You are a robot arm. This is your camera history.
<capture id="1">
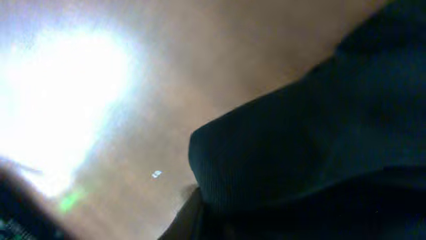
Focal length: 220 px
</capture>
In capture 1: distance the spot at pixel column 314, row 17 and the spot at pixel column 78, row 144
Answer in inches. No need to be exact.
About 9 inches

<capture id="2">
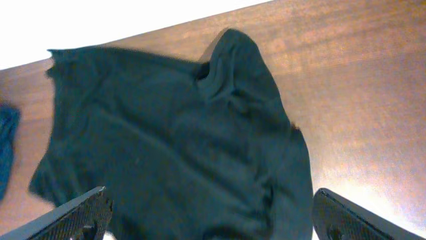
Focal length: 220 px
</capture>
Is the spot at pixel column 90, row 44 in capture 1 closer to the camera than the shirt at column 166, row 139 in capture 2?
Yep

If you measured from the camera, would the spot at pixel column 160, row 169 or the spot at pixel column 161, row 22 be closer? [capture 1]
The spot at pixel column 161, row 22

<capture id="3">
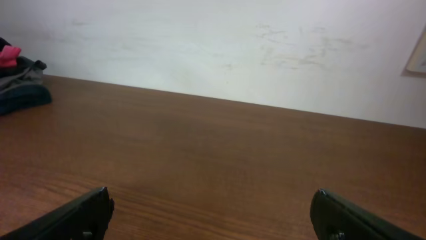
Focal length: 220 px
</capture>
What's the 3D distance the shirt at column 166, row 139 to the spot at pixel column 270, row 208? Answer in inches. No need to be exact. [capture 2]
About 9 inches

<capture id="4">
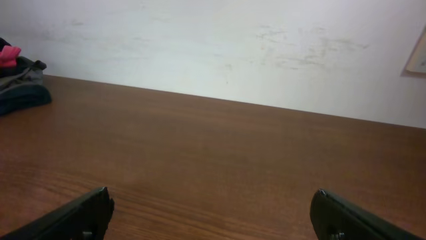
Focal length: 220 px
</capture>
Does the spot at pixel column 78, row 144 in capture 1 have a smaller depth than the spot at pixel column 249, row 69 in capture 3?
Yep

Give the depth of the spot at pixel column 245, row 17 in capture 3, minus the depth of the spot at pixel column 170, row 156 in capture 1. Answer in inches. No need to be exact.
13 inches

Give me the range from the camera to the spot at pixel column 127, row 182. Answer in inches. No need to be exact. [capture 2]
About 18 inches

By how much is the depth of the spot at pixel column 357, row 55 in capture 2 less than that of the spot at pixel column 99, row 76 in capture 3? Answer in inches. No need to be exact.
13 inches

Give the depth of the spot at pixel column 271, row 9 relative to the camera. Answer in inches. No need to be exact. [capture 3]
About 20 inches

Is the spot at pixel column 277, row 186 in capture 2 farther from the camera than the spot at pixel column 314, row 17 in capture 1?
Yep

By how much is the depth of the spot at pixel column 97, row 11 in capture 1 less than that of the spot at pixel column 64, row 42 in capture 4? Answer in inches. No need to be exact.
19 inches

